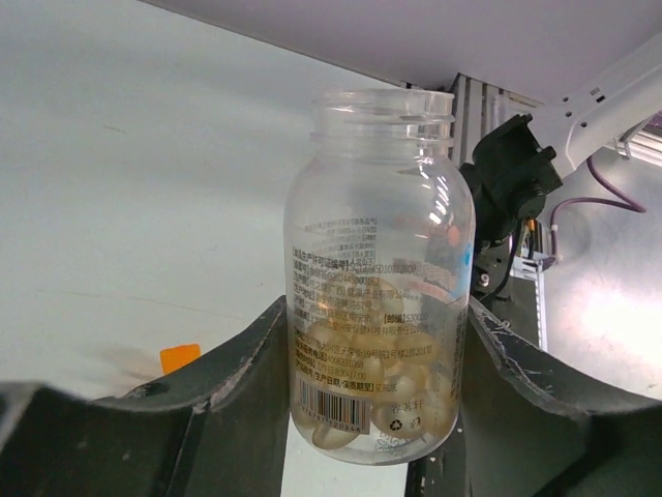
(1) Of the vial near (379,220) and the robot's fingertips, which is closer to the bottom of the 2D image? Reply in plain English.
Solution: The robot's fingertips are nearer the bottom of the 2D image than the vial near (379,220).
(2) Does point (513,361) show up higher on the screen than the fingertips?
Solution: No.
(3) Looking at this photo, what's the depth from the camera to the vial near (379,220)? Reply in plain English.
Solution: About 9.7 cm from the camera.
